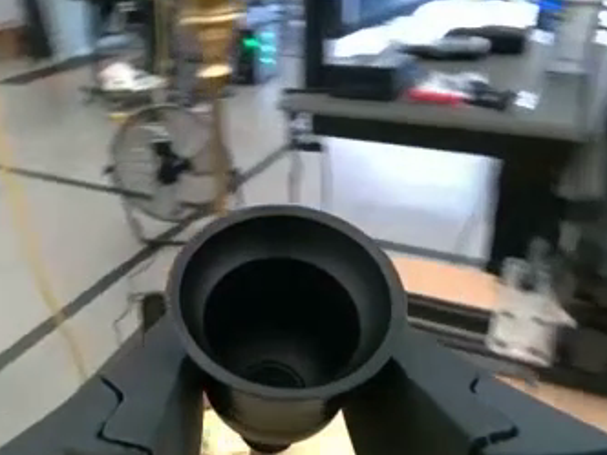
(1) Would the surface at <218, 287> be farther from the viewpoint than the surface at <68, 174>? Return JSON.
Solution: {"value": false}
(2) What distance separates the surface at <114, 196> from the surface at <90, 344> (metres)? Return JSON.
Solution: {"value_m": 1.26}
(3) Does the camera see the surface at <275, 137> from a shorter distance than the surface at <90, 344>? Return JSON.
Solution: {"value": false}
(4) Is the surface at <478, 282> farther from the camera than the surface at <114, 196>, or is it the other way around? Return JSON.
Solution: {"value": "surface at <114, 196>"}
(5) How far do you reckon the surface at <478, 282> is from the surface at <218, 287> (metres)? Return JSON.
Solution: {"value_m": 0.68}
(6) How far from the camera would you say the surface at <174, 225> is (metres)? Return JSON.
Solution: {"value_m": 2.68}
